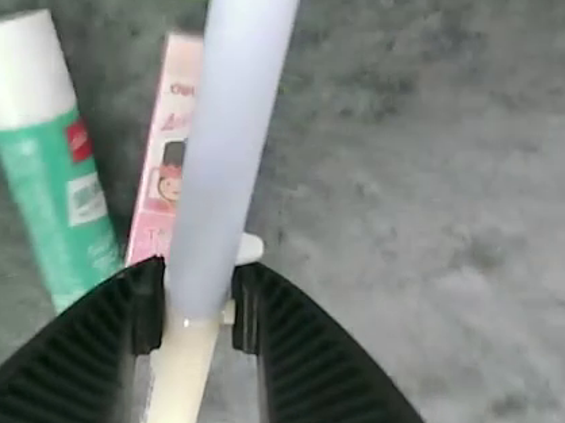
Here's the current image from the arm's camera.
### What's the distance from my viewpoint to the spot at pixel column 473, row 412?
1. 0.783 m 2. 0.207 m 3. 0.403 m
2

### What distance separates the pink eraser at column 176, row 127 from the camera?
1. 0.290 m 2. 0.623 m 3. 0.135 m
3

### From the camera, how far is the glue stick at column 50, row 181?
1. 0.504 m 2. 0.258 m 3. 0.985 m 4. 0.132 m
4

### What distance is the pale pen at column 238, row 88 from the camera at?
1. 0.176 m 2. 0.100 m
2

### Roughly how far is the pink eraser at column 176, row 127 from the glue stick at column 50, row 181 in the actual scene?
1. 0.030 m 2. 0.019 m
1

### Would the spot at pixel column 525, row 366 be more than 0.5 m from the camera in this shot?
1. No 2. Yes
1

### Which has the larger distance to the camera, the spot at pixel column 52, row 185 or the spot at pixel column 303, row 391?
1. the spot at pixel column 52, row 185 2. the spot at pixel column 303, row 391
1

